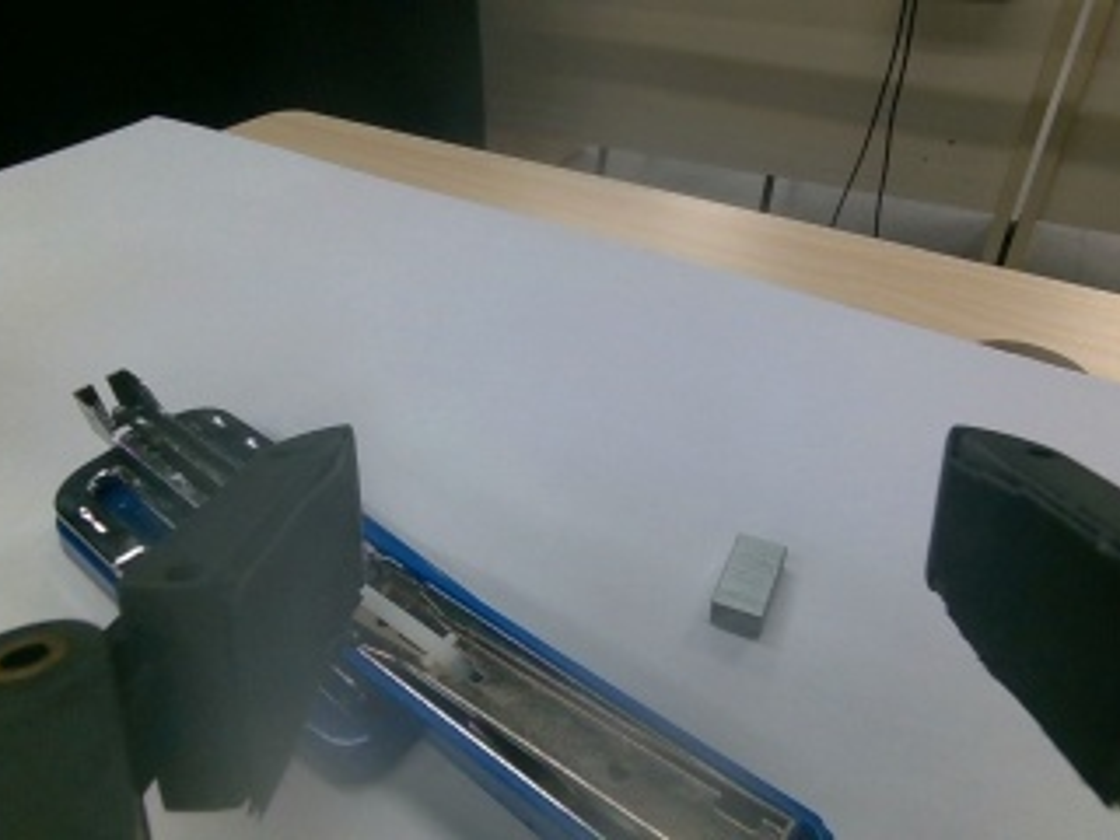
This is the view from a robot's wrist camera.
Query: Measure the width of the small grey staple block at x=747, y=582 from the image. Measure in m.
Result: 0.013 m wide.
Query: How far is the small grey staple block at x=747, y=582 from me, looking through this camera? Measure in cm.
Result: Its depth is about 18.7 cm.
